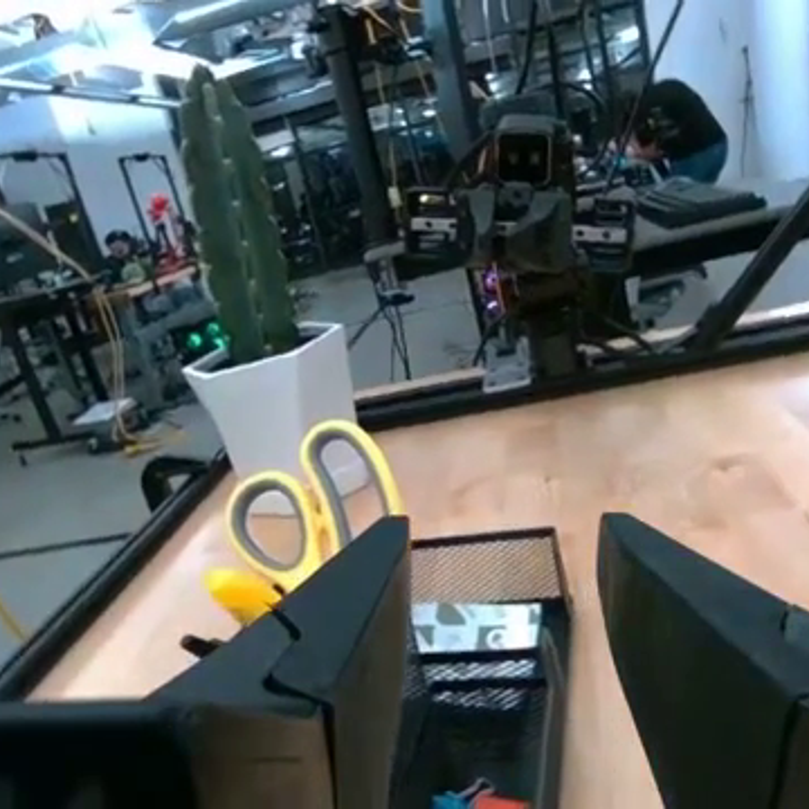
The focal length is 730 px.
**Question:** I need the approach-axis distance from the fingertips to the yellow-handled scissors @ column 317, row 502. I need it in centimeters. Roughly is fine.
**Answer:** About 18 cm.

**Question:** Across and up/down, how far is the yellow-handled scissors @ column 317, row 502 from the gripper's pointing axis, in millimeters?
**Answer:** 59 mm left and 86 mm down.

